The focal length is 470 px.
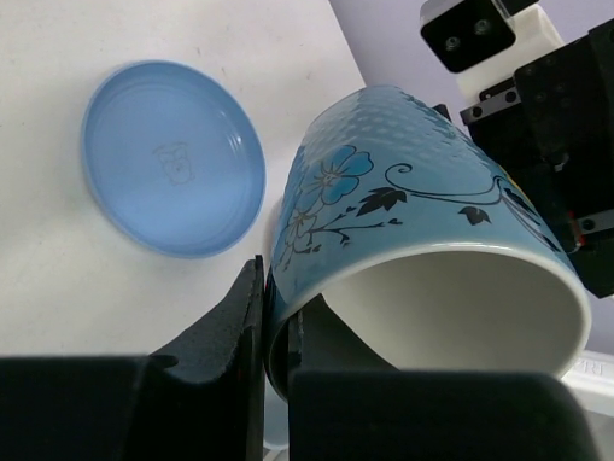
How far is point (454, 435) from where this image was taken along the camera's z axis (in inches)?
1.24

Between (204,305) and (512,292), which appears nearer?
(512,292)

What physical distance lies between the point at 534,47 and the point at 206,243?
338mm

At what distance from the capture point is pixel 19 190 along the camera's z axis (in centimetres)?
37.8

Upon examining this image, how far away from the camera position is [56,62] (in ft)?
1.362

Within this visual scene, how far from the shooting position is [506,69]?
0.267 meters

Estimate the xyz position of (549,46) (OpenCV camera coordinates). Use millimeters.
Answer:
(133, -101, 255)

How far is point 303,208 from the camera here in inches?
5.08

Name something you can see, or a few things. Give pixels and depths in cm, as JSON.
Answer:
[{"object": "blue mug", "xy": [401, 214], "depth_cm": 10.6}]

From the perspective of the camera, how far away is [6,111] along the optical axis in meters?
0.380

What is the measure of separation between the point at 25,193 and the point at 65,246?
53 millimetres

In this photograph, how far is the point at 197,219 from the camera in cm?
48.4

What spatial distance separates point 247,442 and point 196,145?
463 mm

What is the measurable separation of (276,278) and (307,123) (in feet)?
1.774

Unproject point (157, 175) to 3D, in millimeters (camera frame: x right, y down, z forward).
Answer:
(-147, -54, 462)

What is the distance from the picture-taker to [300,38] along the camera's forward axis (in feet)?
2.162

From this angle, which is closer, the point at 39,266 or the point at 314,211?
the point at 314,211

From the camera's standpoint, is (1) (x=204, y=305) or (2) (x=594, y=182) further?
(1) (x=204, y=305)
